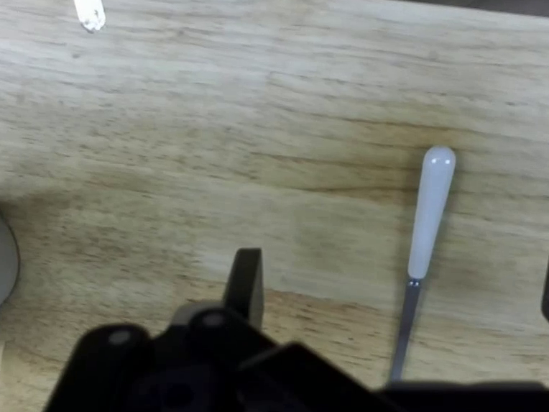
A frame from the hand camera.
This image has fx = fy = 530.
Input: What's the depth to point (x=318, y=201)? Answer in centimetres. Format: JSON
Output: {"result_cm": 24.6}
Input: How far does point (x=269, y=253) sit from the spoon seen at (x=430, y=211)? Answer in centimetres. Format: JSON
Output: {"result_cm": 7.8}
Input: What's the depth of the spoon seen at (x=430, y=211) in this frame? Answer in centimetres. Format: JSON
Output: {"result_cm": 23.1}
Input: Point (x=402, y=193) — depth? Answer in centimetres. Format: JSON
Output: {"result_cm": 23.9}
Input: In this picture, how far from the camera is point (x=478, y=72)? Answer in centimetres. Format: JSON
Output: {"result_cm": 22.4}
Input: Not the pixel distance, the real one: how far is point (x=176, y=134) from point (x=478, y=72)? Answer in centimetres. Format: JSON
Output: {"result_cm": 13.9}
